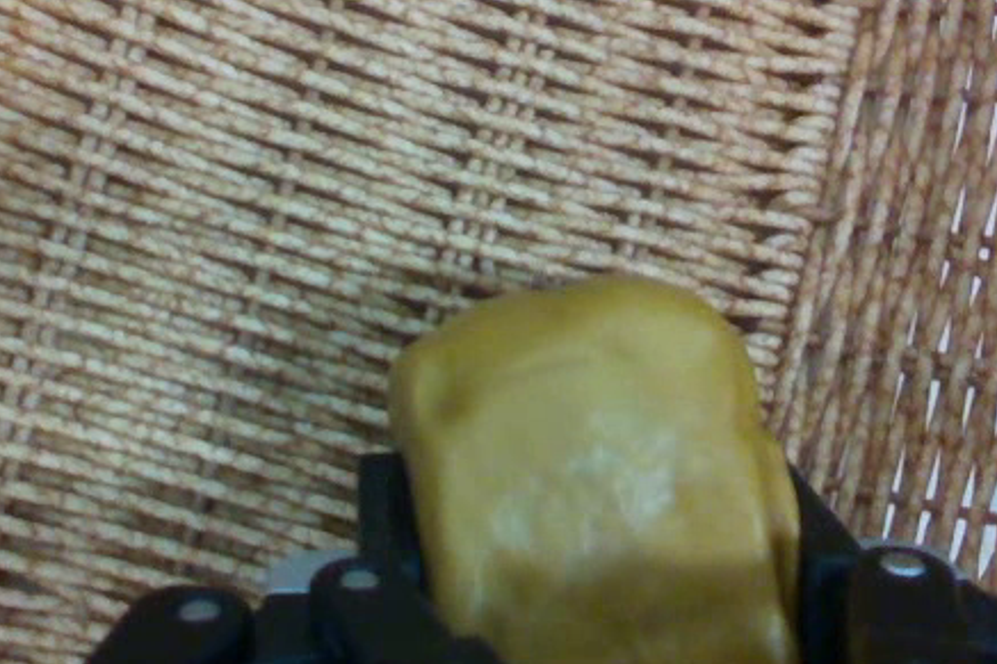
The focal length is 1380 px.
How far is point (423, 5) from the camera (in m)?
0.219
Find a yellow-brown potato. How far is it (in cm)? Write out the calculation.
Position in the image: (603, 482)
Opposite edges: (429, 563), (787, 479)
Apparent size = √((787 − 429)² + (563 − 479)²) = 368 px
Actual size ≈ 4.4 cm
Distance from the camera = focal length × actual size ÷ apparent size = 1380 × 4.4 ÷ 368 = 16.5 cm
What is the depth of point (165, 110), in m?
0.211
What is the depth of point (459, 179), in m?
0.217
